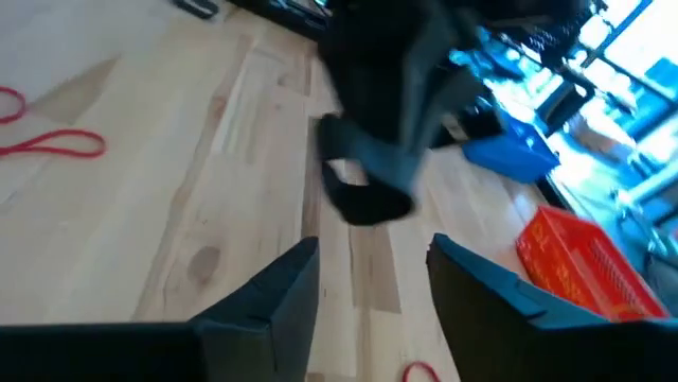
1. how much further does the gripper need to advance to be level with the red basket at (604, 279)
9.6 in
2. Say whether the arm needs to shift left or right to align with the red basket.
Right
3. up or down in the cam view to aim at the red basket
Down
